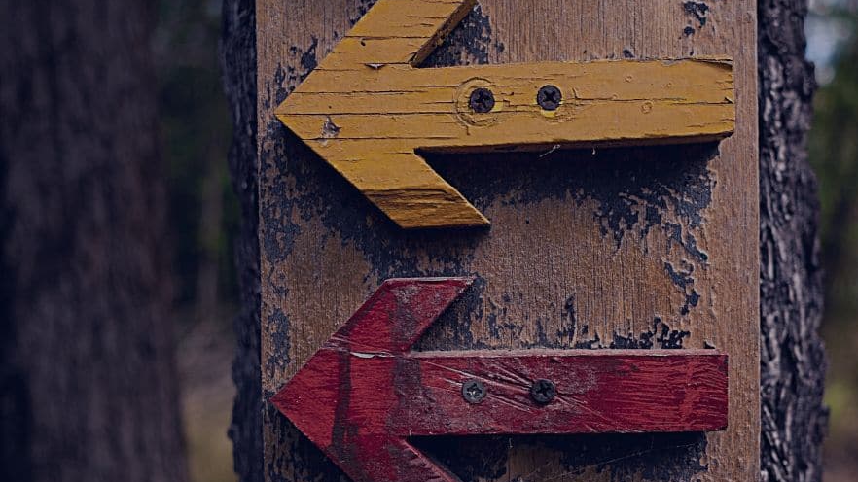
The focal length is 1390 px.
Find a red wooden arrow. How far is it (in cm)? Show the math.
Position in the image: (477, 395)
Endpoints: (272, 401), (726, 389)
Size in the image = sqrt((726 - 272)^2 + (401 - 389)^2) = 454 px
Real size: about 14.5 cm
Depth = focal length * real size / size in the image = 1390 * 14.5 / 454 = 44.4 cm
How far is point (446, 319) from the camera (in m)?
0.458
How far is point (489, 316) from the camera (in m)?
0.457
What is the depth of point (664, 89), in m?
0.441
